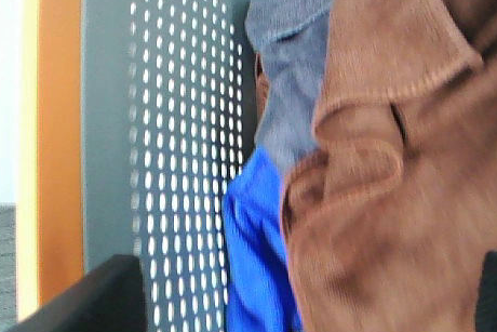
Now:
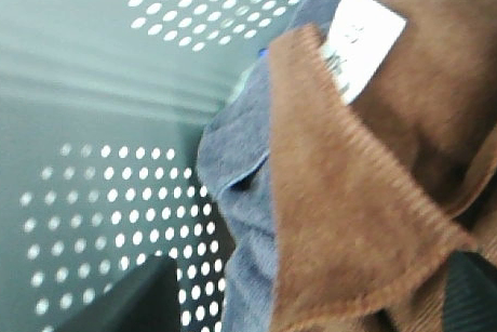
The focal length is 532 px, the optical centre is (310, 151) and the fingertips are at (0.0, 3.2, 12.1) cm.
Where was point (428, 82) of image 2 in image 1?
out of view
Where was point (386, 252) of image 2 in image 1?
[416, 66]
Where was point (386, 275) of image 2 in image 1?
[413, 78]
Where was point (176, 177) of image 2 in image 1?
[224, 28]
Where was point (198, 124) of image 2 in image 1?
out of view
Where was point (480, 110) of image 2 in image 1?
out of view
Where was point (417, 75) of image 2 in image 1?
out of view
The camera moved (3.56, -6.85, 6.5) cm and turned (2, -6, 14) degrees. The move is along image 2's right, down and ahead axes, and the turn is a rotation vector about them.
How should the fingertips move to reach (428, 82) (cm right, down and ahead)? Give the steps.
Same point in image 1: out of view, so can't triangulate
Depth by eye ≈ 17.1 cm
Right of the camera = (x − centre x) × depth ÷ focal length = (428 − 310) × 17.1 ÷ 532 = 3.8 cm
Down from the camera = (y − centre y) × depth ÷ focal length = (82 − 151) × 17.1 ÷ 532 = -2.2 cm
From the fingertips = (right, down, depth) − fingertips = (3.8, -2.2, 17.1) − (0.0, 3.2, 12.1) = (3.8, -5.4, 5.0) cm
Would the fingertips close on that exact spot? no
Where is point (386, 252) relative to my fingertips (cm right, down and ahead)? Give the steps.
Same point in image 1: (416, 66)
Lens distortion: small
Corrected for the turn = (416, 66) rotated by (-2, 6, -14) degrees = (452, 53)
Shift in y = 53 − 252 = -199 px
Pixels from centre = 53 − 151 = -98 px
Depth = (focal length × move down − pixels from centre × move ahead) ÷ shift = (532 × (-6.85) − (-98) × 6.5) ÷ (-199) = (-3644.2 − (-637)) ÷ (-199) = -3007.2 ÷ (-199) = 15.1 cm
Right of the camera = (x − centre x) × depth ÷ focal length = (386 − 310) × 15.1 ÷ 532 = 2.2 cm
Down from the camera = (y − centre y) × depth ÷ focal length = (252 − 151) × 15.1 ÷ 532 = 2.9 cm
From the fingertips = (right, down, depth) − fingertips = (2.2, 2.9, 15.1) − (0.0, 3.2, 12.1) = (2.2, -0.3, 3.0) cm
Would the fingertips close on that exact spot? no
